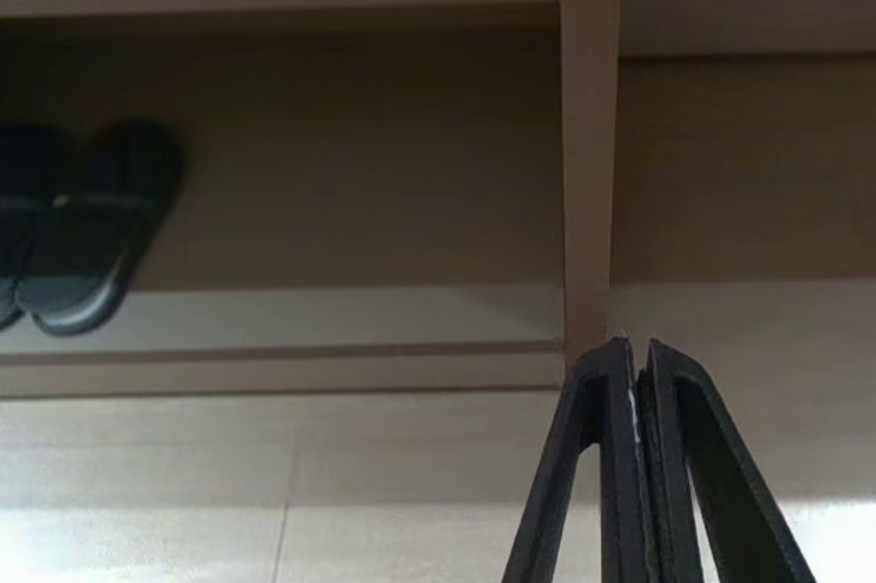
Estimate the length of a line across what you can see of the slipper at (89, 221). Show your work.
Real size ≈ 10.4 cm
Opposite edges: (52, 203), (144, 249)
Apparent size = √((144 − 52)² + (249 − 203)²) = 103 px
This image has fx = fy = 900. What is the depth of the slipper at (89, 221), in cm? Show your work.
Depth = focal length × real size / apparent size = 900 × 10.4 / 103 = 90.9 cm
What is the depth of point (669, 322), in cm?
92.8
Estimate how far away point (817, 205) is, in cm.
101.6
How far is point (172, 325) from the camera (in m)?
0.850
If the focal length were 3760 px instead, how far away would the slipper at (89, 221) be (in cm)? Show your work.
Depth = focal length × real size / apparent size = 3760 × 10.4 / 103 = 379.7 cm
